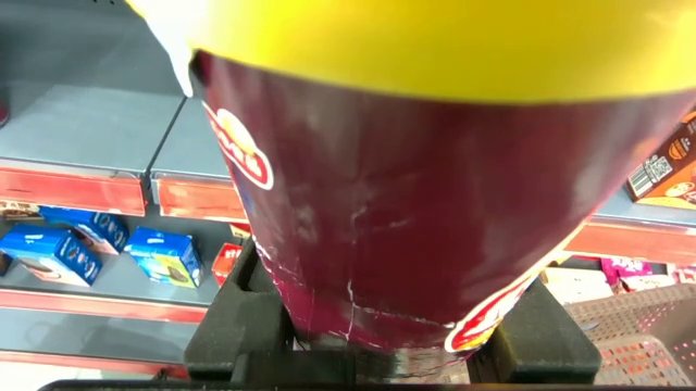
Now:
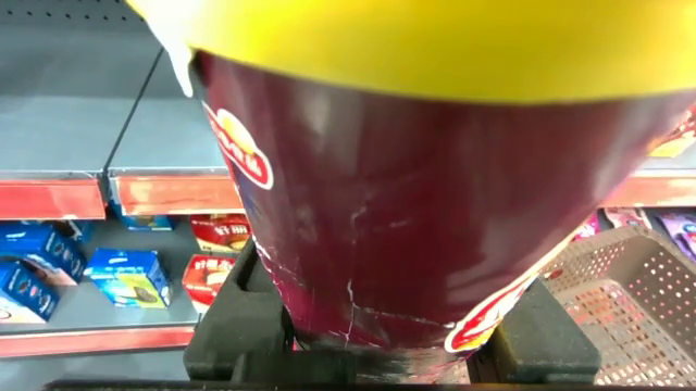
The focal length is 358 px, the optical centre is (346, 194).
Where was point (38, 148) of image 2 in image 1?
[90, 141]
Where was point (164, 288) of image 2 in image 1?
[195, 270]
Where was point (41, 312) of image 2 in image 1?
[86, 277]
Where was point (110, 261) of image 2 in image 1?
[148, 240]
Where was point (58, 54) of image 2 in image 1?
[115, 44]
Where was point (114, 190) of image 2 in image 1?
[155, 191]
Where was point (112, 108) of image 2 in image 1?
[159, 105]
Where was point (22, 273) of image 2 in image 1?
[72, 241]
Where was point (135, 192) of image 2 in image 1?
[173, 195]
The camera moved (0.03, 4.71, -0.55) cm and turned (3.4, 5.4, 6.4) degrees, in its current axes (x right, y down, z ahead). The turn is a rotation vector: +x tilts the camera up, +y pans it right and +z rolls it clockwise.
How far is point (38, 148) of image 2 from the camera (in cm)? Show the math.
Same point in image 1: (90, 141)
Lens distortion: small
Corrected for the turn = (90, 141) rotated by (-3.4, -5.4, -6.4) degrees = (33, 192)
Shift in y = 192 - 148 = 44 px
Pixels from centre = 192 - 194 = -2 px
Depth = (focal length * move down - pixels from centre * move ahead) / shift = (358 * 4.71 - (-2) * (-0.55)) / 44 = (1686.18 - 1.1) / 44 = 1685.08 / 44 = 38.3 cm
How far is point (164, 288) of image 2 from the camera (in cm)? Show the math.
Same point in image 1: (195, 270)
Lens distortion: small
Corrected for the turn = (195, 270) rotated by (-3.4, -5.4, -6.4) degrees = (162, 316)
Shift in y = 316 - 288 = 28 px
Pixels from centre = 316 - 194 = 122 px
Depth = (focal length * move down - pixels from centre * move ahead) / shift = (358 * 4.71 - 122 * (-0.55)) / 28 = (1686.18 - (-67.1)) / 28 = 1753.28 / 28 = 62.6 cm
